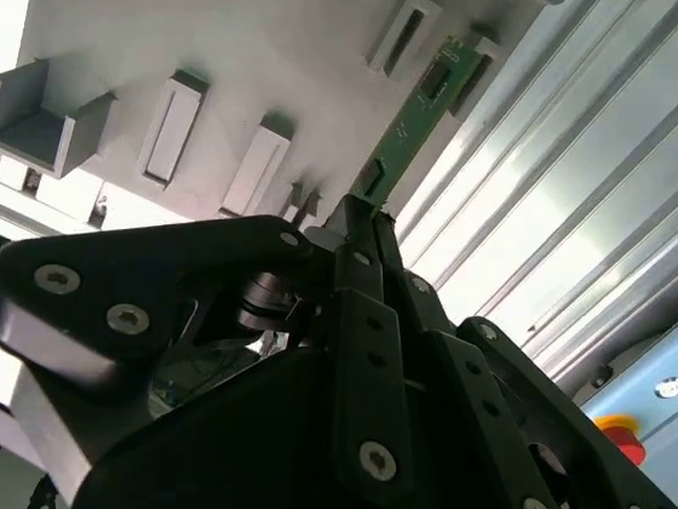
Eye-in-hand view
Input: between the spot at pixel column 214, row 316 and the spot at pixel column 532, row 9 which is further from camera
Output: the spot at pixel column 532, row 9
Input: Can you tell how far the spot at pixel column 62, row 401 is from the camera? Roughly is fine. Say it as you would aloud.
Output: sixty-six millimetres
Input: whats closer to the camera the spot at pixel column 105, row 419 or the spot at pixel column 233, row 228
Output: the spot at pixel column 105, row 419
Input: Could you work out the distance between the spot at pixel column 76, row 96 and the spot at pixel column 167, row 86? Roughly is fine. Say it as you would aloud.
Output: fifty-three millimetres
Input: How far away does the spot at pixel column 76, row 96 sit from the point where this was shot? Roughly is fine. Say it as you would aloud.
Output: two hundred thirty-seven millimetres
